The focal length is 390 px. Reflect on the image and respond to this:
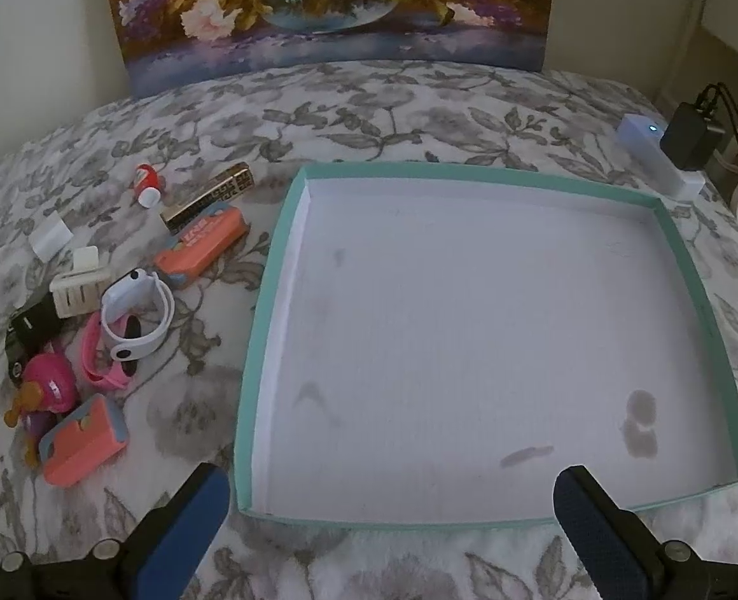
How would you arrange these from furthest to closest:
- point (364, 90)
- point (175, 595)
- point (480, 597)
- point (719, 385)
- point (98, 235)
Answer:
1. point (364, 90)
2. point (98, 235)
3. point (719, 385)
4. point (480, 597)
5. point (175, 595)

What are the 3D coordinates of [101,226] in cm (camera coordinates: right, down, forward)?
(-25.9, -8.0, 31.2)

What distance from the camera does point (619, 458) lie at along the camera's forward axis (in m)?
0.176

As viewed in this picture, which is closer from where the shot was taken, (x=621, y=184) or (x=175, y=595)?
(x=175, y=595)

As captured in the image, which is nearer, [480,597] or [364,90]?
[480,597]

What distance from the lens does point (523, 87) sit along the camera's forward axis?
0.411m

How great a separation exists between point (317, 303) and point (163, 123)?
0.363 meters

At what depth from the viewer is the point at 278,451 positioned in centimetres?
19.3

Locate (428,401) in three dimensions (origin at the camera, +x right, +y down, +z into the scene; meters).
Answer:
(0.032, 0.054, 0.204)

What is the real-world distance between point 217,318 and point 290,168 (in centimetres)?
15.1

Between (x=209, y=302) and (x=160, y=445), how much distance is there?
0.100 meters

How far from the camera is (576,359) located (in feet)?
0.694

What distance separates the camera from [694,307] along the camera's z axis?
21.4cm

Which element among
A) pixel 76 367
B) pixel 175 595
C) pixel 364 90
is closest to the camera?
pixel 175 595

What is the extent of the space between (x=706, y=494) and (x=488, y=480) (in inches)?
5.72

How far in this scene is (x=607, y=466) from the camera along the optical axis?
0.573ft

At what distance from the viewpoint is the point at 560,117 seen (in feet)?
1.217

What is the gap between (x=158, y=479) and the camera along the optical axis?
0.186m

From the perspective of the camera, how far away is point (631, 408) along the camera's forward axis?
0.191 m

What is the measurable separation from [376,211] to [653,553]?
0.265m

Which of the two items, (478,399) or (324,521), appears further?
(478,399)

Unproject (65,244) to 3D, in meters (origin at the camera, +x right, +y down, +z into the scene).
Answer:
(-0.306, -0.068, 0.306)

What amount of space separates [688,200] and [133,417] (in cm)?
53.0
